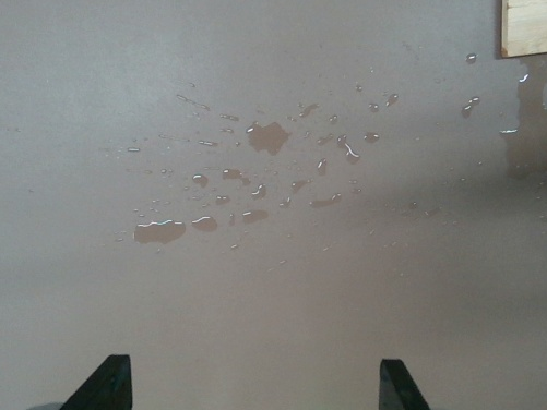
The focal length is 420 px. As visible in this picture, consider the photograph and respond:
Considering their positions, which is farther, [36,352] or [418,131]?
[36,352]

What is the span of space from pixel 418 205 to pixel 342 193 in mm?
106

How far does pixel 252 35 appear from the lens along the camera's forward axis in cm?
52.5

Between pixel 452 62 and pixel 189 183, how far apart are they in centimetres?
36.9

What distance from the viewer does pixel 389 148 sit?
55.3cm

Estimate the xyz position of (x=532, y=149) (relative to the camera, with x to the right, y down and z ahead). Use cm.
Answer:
(34.0, -7.2, 54.8)

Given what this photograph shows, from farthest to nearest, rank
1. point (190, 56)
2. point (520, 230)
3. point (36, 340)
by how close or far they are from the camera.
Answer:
point (36, 340) > point (520, 230) > point (190, 56)

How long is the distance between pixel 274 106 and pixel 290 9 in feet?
0.378

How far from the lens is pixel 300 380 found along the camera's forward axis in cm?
64.2

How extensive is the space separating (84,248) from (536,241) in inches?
24.99

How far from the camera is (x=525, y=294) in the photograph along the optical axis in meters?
0.597

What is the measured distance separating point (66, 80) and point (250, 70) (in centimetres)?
23.4

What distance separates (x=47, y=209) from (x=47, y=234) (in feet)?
0.121

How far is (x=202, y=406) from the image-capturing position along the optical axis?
65.9 centimetres

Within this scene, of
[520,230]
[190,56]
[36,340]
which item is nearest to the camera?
[190,56]

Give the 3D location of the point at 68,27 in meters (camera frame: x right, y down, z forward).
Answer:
(-0.251, -0.217, 0.529)

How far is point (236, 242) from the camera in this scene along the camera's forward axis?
1.939ft

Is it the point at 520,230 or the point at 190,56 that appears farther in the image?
the point at 520,230

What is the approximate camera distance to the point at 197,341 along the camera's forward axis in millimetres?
631

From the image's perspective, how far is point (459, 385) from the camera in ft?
2.085

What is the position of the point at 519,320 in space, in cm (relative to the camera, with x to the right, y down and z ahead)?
(36.3, 17.0, 60.7)

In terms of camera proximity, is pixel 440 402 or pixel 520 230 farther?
pixel 440 402

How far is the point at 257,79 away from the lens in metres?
0.537
